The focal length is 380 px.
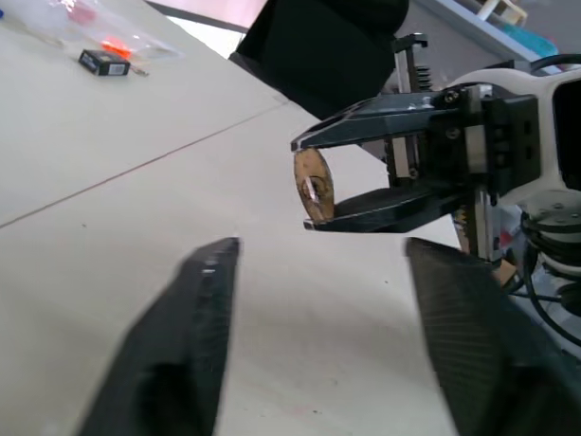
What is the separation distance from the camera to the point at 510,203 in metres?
0.150

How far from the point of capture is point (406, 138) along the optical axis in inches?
6.38

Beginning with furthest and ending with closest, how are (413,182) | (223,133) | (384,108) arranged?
1. (223,133)
2. (413,182)
3. (384,108)

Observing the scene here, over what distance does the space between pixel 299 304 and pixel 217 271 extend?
205 millimetres

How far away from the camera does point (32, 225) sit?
214 mm

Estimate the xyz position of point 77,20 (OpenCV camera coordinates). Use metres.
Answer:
(-0.268, -0.248, 0.462)

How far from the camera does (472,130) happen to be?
14.2 centimetres

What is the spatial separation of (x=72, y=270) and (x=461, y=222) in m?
0.202

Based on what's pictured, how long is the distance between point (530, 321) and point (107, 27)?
1.956 feet

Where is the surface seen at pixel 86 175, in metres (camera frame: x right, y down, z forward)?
(-0.149, -0.031, 0.270)

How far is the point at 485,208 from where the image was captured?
14.9 centimetres

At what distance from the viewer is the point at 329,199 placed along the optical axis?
11.5cm

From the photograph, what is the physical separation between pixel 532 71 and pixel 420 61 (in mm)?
69

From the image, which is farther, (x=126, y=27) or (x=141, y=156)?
(x=126, y=27)

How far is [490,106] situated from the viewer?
136 mm

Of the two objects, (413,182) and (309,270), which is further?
(309,270)

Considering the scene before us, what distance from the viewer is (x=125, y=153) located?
31.8 centimetres
